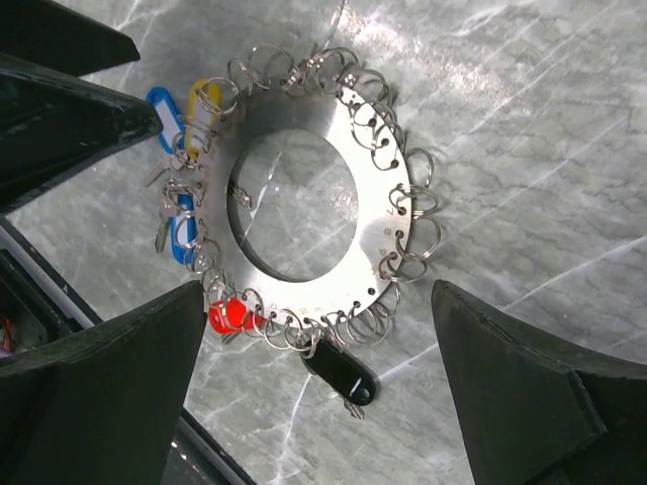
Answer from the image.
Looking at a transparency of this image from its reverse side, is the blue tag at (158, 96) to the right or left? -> right
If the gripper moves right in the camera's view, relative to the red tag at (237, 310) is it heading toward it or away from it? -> away from it
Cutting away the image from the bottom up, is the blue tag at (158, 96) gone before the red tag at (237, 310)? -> no
